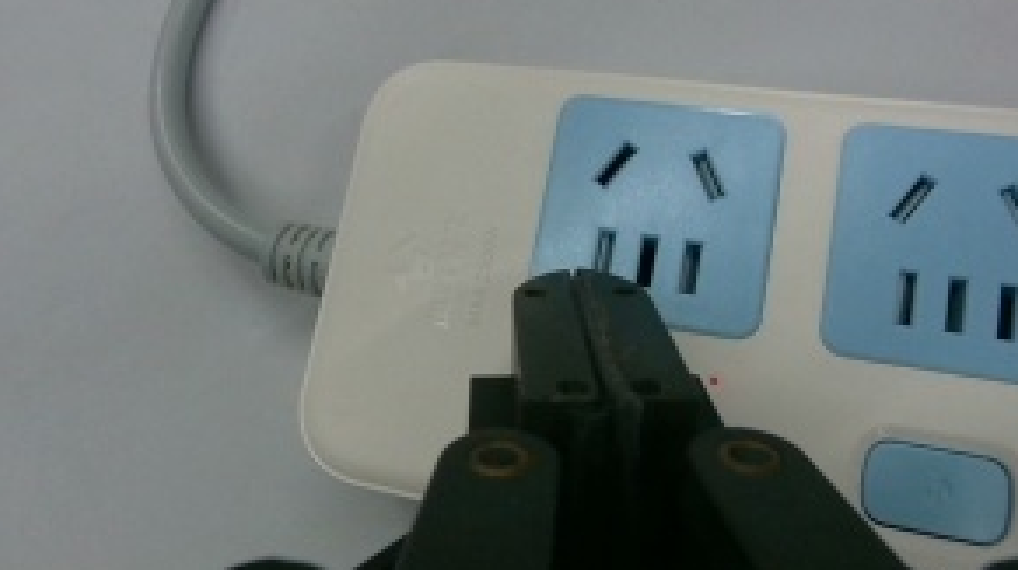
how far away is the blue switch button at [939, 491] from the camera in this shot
100 millimeters.
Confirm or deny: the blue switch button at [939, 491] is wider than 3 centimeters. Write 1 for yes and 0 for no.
0
